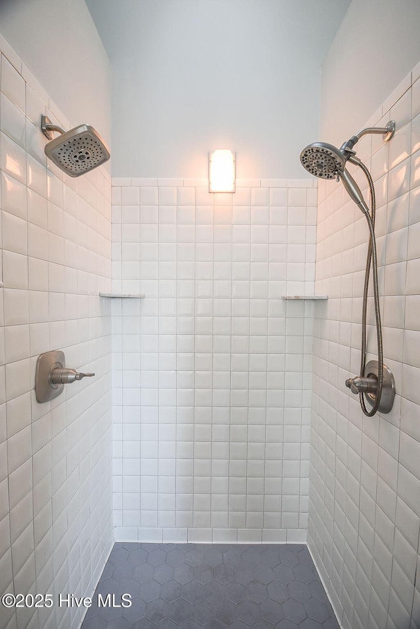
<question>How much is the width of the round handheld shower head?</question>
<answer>10.5 cm.</answer>
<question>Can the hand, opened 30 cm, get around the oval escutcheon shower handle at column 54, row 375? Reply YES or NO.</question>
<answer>YES.</answer>
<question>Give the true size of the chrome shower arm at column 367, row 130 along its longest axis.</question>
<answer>17.5 cm.</answer>
